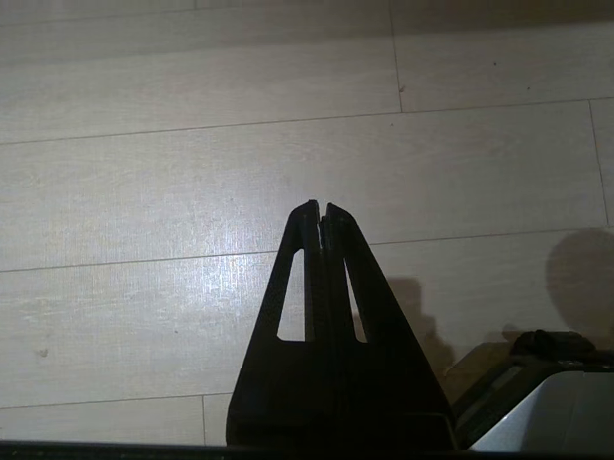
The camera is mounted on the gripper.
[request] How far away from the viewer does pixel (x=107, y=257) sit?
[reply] around 23.5 inches
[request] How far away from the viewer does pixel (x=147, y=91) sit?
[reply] around 24.7 inches
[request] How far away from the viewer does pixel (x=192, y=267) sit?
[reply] around 23.6 inches
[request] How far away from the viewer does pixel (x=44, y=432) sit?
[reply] around 22.1 inches
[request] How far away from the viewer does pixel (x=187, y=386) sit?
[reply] around 22.8 inches
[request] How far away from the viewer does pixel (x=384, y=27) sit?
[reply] around 25.7 inches
